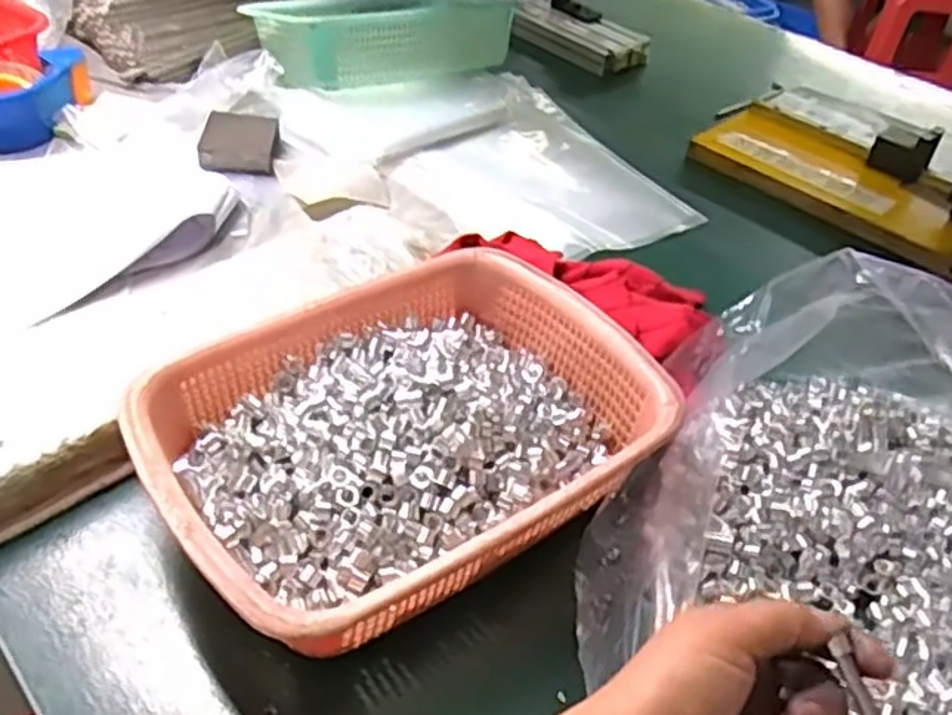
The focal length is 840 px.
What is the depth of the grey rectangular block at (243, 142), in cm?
84.7
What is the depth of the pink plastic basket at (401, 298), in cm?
52.0
